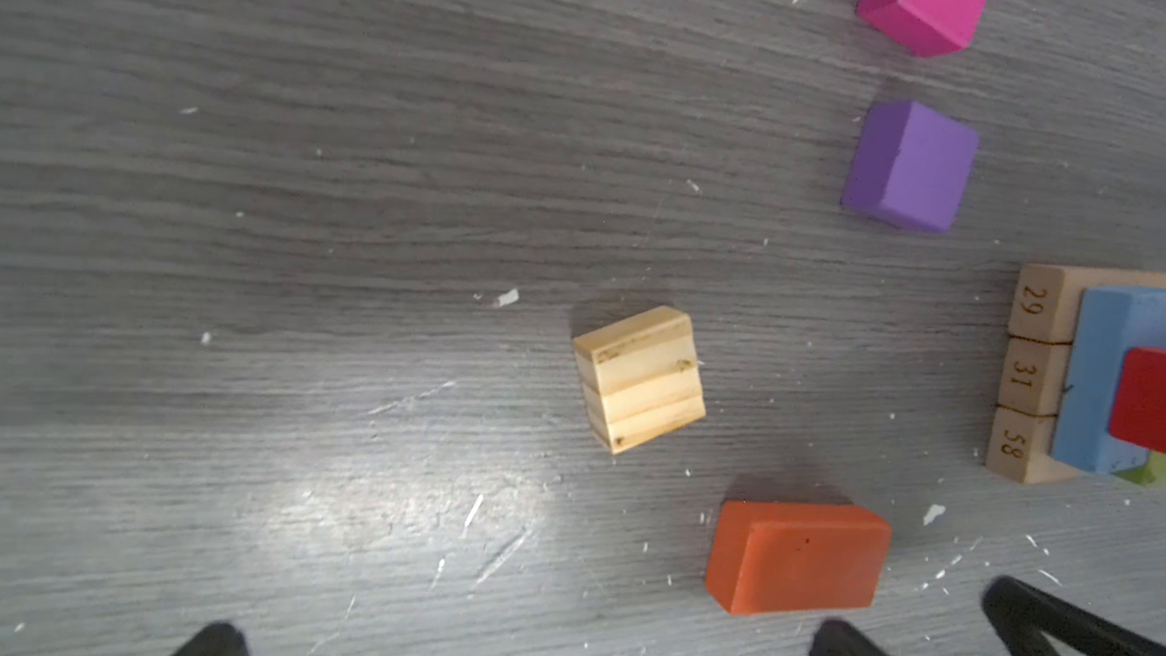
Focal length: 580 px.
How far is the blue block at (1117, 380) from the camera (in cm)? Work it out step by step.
True span: about 6.2 cm
Edges: (1098, 473), (1137, 285)
Span in pixels = sqrt((1137 - 1098)^2 + (473 - 285)^2) = 192 px
Depth = focal length * true span / span in pixels = 580 * 6.2 / 192 = 18.7 cm
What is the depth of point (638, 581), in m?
0.188
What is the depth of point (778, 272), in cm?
18.1
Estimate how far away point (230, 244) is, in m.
0.133
